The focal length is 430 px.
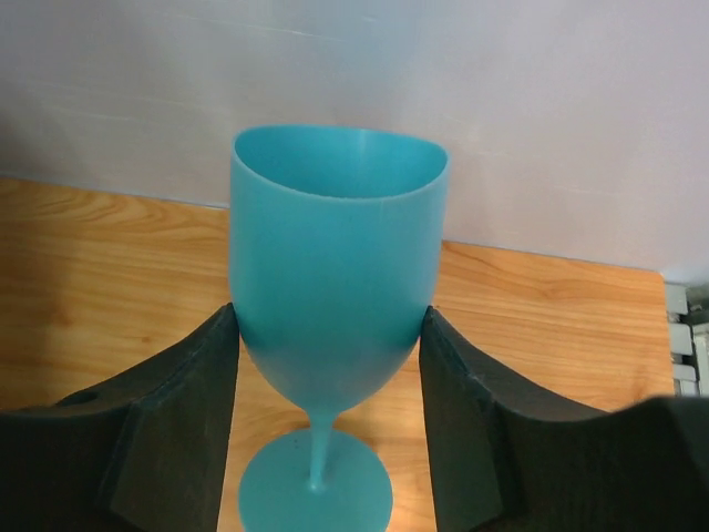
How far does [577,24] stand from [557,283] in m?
0.196

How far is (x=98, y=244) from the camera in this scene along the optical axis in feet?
0.932

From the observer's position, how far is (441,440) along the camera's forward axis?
3.94 inches

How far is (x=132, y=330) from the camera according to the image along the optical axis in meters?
0.268

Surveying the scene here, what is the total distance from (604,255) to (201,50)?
0.271 metres

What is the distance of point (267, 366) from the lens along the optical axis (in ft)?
0.436

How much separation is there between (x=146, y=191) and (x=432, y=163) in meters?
0.220

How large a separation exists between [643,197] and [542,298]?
9.4 cm

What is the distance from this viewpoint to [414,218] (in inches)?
4.40

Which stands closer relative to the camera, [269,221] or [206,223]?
[269,221]

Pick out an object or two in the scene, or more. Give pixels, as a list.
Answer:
- wine glass [334,255]

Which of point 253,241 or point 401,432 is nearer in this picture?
point 253,241

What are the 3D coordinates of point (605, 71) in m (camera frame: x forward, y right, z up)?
(0.149, 0.089, 0.067)

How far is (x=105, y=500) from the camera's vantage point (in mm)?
62

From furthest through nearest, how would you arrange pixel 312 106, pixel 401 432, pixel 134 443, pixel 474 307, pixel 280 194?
pixel 474 307 > pixel 401 432 > pixel 312 106 > pixel 280 194 > pixel 134 443

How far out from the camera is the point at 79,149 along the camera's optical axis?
251 millimetres

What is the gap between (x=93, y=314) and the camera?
10.63 inches

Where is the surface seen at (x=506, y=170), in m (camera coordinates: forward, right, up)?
(0.213, 0.077, 0.046)
